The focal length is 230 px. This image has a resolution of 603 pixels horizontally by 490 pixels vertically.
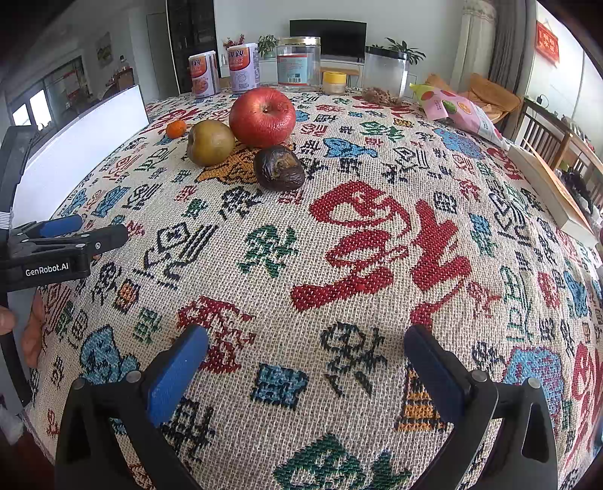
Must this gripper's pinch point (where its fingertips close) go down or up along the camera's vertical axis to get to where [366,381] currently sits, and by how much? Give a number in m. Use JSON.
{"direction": "down", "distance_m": 0.021}

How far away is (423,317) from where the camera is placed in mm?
114

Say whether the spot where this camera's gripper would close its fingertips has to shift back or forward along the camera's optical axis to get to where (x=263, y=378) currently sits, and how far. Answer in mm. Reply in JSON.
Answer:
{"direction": "back", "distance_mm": 32}

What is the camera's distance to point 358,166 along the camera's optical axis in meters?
0.184

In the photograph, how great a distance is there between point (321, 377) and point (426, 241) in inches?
4.45

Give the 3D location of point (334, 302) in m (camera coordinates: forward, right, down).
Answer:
(0.121, 0.016, 0.023)

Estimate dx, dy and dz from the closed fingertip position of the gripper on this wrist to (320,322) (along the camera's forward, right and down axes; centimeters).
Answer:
(-1.6, 0.7, -0.5)

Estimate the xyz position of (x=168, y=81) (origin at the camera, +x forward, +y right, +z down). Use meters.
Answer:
(2.682, -2.438, -3.190)

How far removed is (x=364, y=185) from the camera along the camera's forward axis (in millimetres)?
180

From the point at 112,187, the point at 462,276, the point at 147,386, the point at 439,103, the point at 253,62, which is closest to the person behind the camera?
the point at 147,386

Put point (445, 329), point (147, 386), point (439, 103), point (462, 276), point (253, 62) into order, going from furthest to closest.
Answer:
point (253, 62) > point (439, 103) > point (462, 276) > point (445, 329) > point (147, 386)

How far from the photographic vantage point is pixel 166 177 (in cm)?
19.7

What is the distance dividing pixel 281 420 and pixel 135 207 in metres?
0.211

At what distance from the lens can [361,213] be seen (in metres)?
0.161

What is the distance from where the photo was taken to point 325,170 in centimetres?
18.8

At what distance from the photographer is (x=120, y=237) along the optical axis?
0.139 meters

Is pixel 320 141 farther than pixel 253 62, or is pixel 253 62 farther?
pixel 253 62

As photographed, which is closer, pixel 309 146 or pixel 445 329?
pixel 445 329

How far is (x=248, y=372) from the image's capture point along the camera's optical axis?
0.324 feet

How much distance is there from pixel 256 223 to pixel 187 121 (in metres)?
0.307

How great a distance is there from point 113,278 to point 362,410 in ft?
0.592

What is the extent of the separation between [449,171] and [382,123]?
0.420 ft

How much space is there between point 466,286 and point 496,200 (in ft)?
0.386

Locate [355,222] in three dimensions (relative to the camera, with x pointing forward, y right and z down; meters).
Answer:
(0.155, 0.035, -0.025)

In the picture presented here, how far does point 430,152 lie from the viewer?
0.224 meters

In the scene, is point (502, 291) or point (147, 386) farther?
point (502, 291)

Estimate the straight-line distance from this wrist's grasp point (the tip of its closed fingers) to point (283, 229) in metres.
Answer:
0.062
